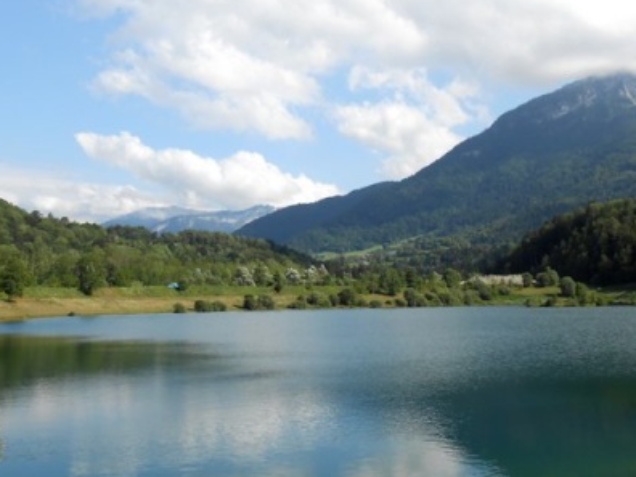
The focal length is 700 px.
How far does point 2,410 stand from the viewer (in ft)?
170

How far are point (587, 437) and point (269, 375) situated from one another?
34696mm

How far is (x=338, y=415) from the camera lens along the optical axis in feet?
160

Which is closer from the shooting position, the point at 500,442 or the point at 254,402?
the point at 500,442

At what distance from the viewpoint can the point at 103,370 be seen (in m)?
74.2

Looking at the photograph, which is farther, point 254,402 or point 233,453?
point 254,402

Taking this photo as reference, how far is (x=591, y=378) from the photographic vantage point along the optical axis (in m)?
61.0

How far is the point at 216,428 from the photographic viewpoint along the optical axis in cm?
4594

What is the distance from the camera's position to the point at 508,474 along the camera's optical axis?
3350 centimetres

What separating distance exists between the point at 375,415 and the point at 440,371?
20659 millimetres

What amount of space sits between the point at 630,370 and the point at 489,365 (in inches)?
520

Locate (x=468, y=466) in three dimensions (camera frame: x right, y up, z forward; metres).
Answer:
(7.45, -11.29, 34.97)

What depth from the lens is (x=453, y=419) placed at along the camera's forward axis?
150 ft

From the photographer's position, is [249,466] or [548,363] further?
[548,363]

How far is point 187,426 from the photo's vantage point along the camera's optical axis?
4667cm

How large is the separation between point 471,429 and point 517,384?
17623 millimetres

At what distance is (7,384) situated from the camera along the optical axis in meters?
63.8

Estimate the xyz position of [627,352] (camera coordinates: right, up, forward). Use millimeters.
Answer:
(34195, -12589, 77423)

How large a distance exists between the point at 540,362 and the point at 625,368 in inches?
360

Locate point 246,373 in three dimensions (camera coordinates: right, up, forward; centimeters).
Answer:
(-707, -1338, 7033)

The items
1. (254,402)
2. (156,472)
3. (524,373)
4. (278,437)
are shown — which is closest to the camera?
(156,472)

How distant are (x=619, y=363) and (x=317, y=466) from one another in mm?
44002

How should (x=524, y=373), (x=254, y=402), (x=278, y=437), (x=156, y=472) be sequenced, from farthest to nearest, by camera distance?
(x=524, y=373), (x=254, y=402), (x=278, y=437), (x=156, y=472)
